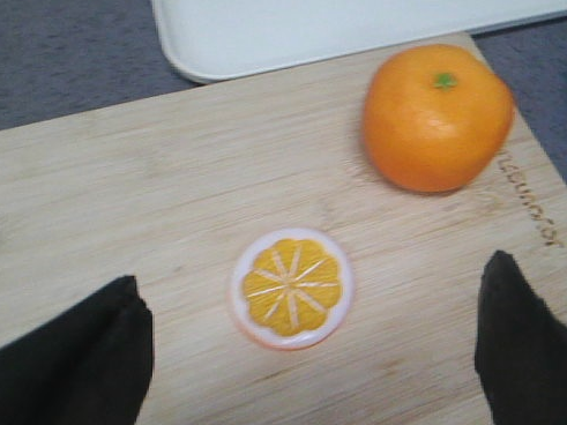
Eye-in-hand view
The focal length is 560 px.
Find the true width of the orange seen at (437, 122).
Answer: 6.9 cm
